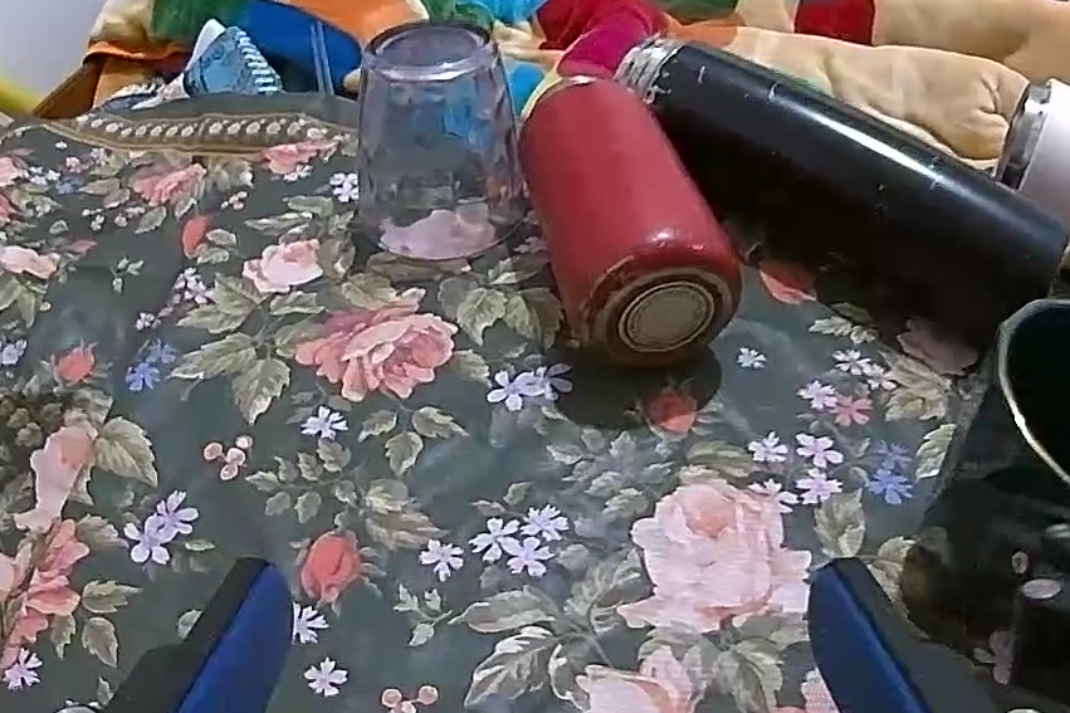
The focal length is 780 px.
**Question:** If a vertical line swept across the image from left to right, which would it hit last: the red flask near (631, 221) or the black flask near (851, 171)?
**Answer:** the black flask

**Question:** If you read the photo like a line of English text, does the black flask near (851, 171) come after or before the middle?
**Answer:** after

